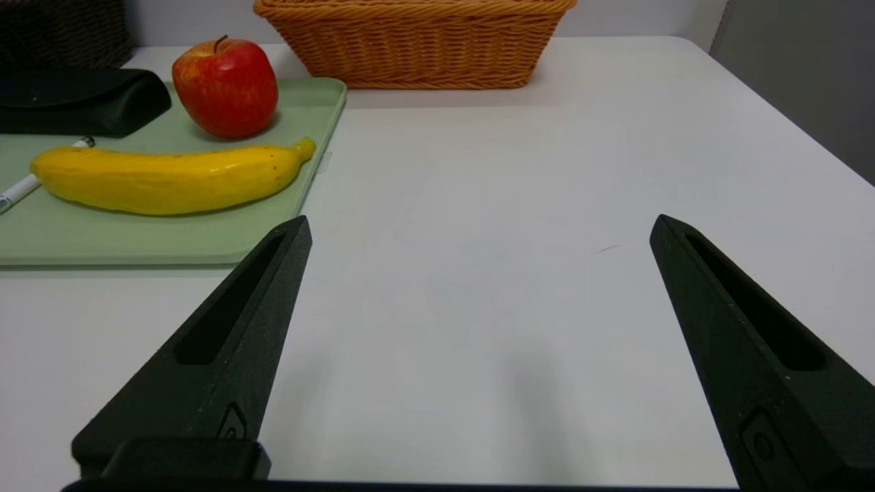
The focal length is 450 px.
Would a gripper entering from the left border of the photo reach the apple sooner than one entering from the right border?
yes
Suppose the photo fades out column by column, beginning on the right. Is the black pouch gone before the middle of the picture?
no
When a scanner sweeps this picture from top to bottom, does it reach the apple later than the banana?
no
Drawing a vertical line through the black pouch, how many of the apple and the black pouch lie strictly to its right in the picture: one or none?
one
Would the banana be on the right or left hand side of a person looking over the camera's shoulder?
left
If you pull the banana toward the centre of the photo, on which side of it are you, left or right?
right
